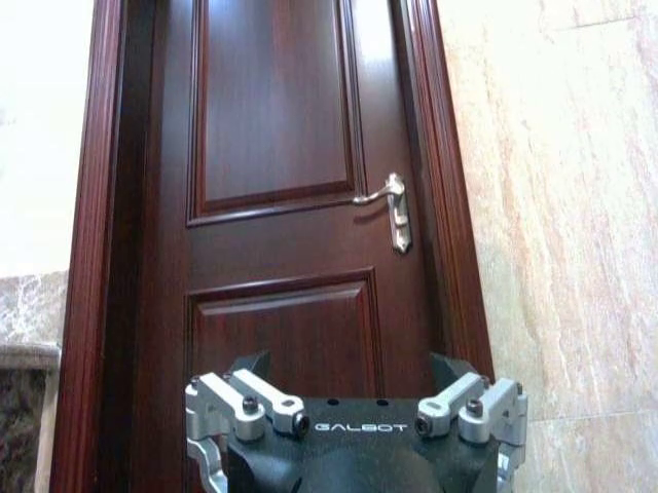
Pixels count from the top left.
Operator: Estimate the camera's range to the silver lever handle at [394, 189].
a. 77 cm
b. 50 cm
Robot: a.
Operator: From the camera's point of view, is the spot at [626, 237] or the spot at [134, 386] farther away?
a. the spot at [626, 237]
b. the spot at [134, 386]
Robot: b.
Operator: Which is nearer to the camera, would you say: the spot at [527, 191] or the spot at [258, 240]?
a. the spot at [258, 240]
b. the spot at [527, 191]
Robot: b.
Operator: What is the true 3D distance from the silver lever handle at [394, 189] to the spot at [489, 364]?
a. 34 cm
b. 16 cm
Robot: a.
